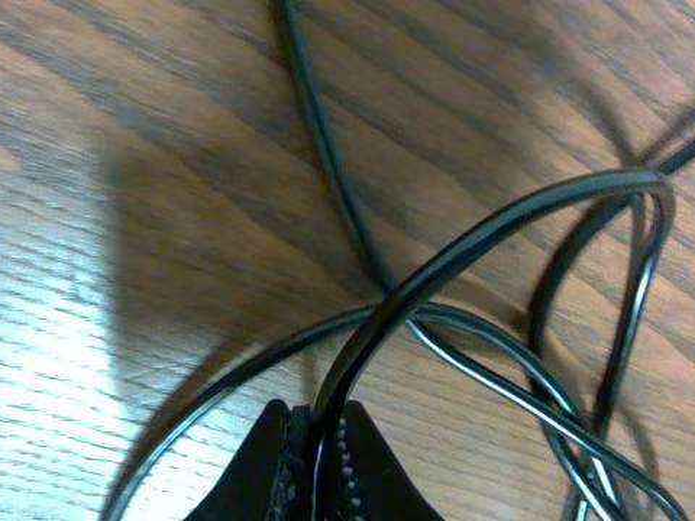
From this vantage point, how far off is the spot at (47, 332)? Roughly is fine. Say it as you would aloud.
Ten centimetres
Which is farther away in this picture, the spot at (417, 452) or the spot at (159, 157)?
The spot at (417, 452)
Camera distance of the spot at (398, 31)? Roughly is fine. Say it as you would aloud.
Ten centimetres
